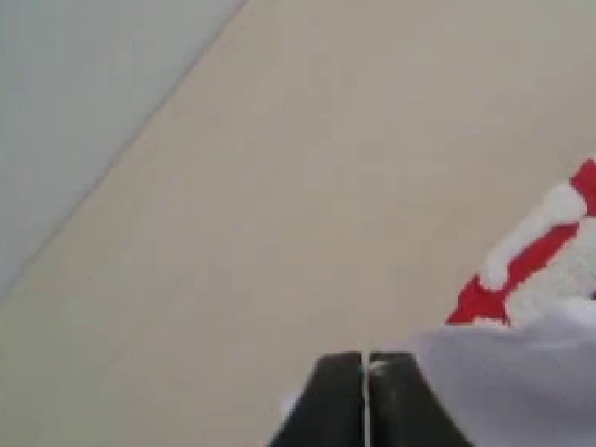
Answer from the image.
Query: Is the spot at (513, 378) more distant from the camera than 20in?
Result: No
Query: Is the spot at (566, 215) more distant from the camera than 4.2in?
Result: Yes
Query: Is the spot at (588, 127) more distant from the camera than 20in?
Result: No
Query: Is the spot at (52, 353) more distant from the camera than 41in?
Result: No
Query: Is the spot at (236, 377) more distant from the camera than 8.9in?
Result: Yes
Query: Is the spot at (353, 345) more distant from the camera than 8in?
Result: Yes
